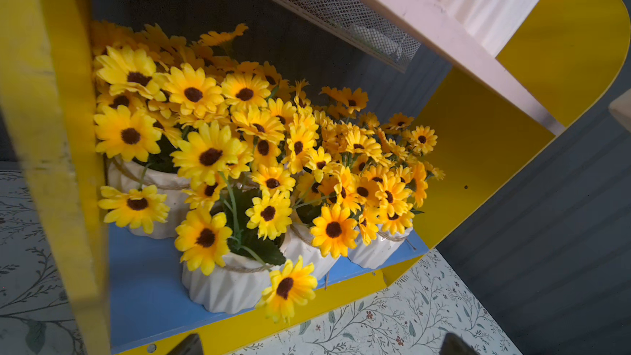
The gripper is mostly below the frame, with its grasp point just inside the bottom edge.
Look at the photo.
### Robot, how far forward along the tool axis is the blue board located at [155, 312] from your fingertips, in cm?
Estimated 8.7 cm.

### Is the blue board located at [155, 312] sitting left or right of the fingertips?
The answer is left.

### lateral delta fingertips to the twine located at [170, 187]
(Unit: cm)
Approximately 13.5 cm to the left.

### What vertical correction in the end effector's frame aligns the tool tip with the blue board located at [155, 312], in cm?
The TCP, moving up or down in the tool frame to center on the blue board located at [155, 312], needs to go 8.2 cm down.

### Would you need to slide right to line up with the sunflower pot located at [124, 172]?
Nope

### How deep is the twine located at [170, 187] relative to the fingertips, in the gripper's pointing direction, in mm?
I'd say 139 mm.

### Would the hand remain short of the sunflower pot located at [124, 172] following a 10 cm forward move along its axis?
Yep

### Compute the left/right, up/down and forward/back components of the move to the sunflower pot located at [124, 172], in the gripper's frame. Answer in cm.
The gripper should go 16.5 cm to the left, 2.0 cm up and 13.3 cm forward.

